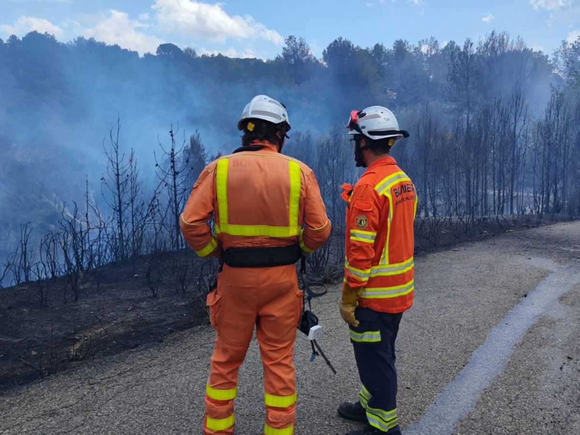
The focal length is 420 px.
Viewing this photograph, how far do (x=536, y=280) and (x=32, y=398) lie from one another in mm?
6853

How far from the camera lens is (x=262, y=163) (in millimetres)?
2361

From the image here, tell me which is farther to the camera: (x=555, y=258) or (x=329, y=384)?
(x=555, y=258)

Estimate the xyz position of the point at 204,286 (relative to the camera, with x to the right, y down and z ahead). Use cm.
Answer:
(-129, 105, 632)

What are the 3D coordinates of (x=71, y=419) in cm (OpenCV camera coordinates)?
(-154, 143, 294)

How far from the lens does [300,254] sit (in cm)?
260

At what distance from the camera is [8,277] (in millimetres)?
22438

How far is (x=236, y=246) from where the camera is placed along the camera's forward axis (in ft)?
7.79

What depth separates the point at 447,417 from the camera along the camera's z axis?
2.92m

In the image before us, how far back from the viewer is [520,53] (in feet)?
148

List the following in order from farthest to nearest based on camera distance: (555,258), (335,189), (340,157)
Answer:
(340,157), (335,189), (555,258)

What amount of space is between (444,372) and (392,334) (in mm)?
1345

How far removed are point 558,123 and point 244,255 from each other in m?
24.3

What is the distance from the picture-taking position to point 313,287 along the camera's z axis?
21.2 ft

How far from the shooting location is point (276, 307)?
2.38 meters

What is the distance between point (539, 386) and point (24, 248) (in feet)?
24.3

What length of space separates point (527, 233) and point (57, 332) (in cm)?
1131

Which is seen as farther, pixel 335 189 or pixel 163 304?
pixel 335 189

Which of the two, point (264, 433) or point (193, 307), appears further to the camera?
point (193, 307)

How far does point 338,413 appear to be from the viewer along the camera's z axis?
9.70ft

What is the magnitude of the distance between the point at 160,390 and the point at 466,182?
76.1 ft

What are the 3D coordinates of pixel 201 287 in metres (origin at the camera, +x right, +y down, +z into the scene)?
(-1.35, 1.07, 6.35)

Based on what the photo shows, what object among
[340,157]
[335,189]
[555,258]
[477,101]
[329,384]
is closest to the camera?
[329,384]
